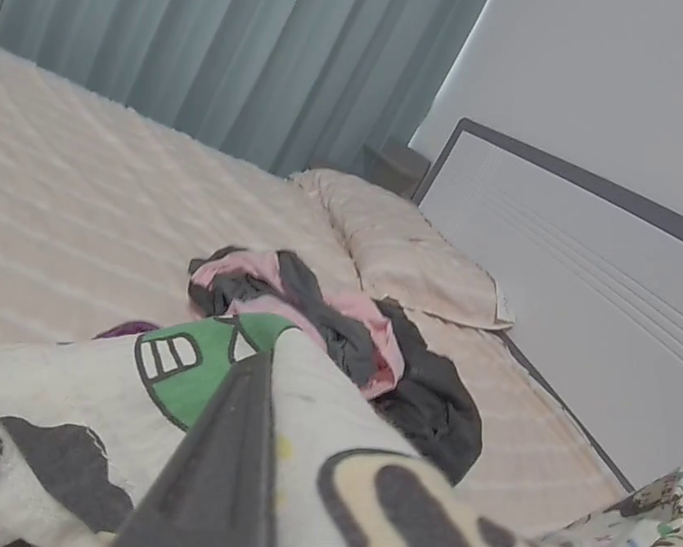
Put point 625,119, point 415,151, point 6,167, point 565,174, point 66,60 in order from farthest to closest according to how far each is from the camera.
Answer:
point 415,151, point 66,60, point 565,174, point 625,119, point 6,167

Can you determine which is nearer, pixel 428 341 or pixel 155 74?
pixel 428 341

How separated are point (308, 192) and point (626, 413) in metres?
1.002

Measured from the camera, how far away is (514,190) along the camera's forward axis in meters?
1.161

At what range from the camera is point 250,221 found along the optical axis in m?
0.905

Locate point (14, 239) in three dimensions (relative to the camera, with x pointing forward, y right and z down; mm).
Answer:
(446, -408, -19)

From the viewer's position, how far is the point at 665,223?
771 millimetres

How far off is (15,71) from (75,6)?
495 millimetres

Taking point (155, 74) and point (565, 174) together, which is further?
point (155, 74)

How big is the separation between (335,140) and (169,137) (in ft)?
2.730

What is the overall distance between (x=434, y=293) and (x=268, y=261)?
49.4 centimetres

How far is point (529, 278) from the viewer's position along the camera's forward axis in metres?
1.044

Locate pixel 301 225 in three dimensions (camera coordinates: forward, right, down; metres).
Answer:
(1.042, -0.097, -0.115)

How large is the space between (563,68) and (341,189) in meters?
0.764

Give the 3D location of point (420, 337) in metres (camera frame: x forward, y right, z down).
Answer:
(0.645, 0.115, 0.096)

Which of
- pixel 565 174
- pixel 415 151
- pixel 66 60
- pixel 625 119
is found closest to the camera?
pixel 625 119

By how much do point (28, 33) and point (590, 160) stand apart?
6.079 feet

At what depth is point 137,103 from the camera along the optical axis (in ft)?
4.436

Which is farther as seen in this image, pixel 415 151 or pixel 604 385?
pixel 415 151

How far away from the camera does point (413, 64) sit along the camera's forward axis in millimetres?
1622

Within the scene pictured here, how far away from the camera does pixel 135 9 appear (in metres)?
1.169

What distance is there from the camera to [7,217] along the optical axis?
46.5 centimetres

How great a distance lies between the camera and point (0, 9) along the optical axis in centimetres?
101.6
